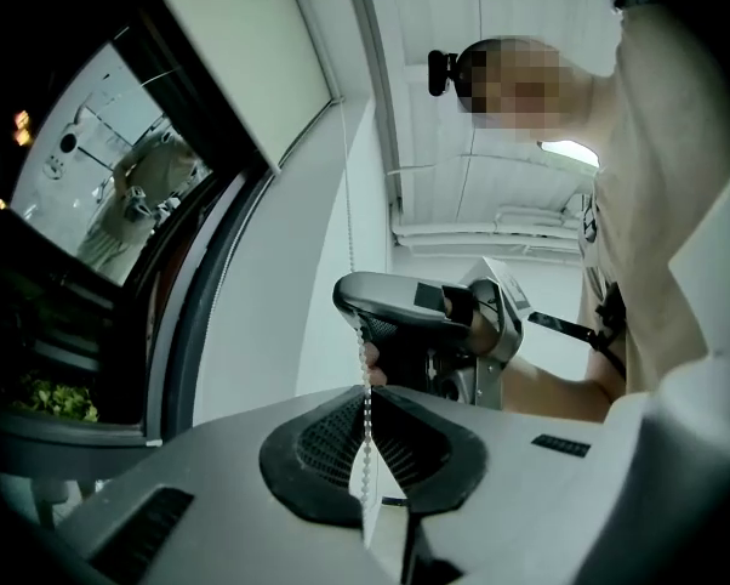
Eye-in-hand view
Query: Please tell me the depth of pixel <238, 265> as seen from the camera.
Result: about 35.4 centimeters
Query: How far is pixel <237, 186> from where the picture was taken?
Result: about 39.0 centimeters
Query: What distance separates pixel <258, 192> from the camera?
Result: about 42.9 centimeters
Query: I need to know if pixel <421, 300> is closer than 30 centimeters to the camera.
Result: yes
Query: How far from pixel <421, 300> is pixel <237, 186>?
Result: about 54.3 centimeters
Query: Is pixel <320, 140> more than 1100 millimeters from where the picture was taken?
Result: no
